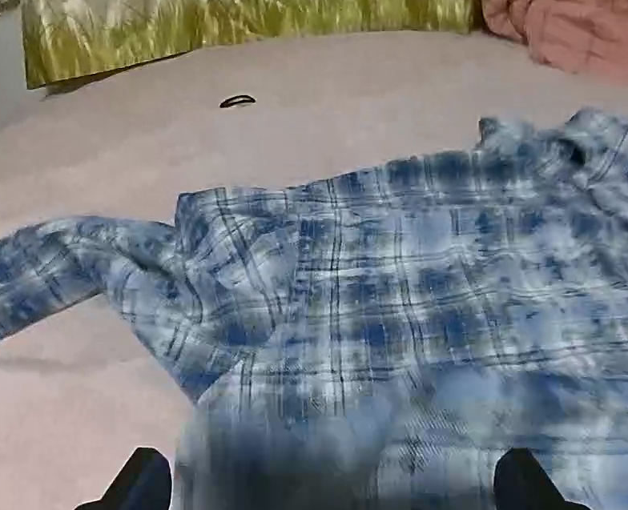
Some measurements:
Question: In this image, which is closer: the spot at pixel x=330, y=365 or the spot at pixel x=166, y=25? Return JSON.
Answer: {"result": "spot at pixel x=330, y=365"}

Question: Guess how far the spot at pixel x=535, y=355 is from the lens. (Unit: inches) Round it. Return JSON.
Answer: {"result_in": 10}

Question: How far away from the viewer does the spot at pixel x=411, y=277 sit? (Unit: inches) Round it. Return JSON.
Answer: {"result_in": 12}

Question: Which lies at a shorter distance from the camera: the spot at pixel x=404, y=296 or the spot at pixel x=444, y=31? Return JSON.
Answer: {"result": "spot at pixel x=404, y=296"}

Question: Checking: how far is the spot at pixel x=6, y=389 from my camera right now? (Unit: inches) Round it. Return JSON.
Answer: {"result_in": 10}

Question: How far is the spot at pixel x=6, y=389 located from the spot at pixel x=166, y=25? (Unit: inches) Round it. Return JSON.
Answer: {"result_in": 43}

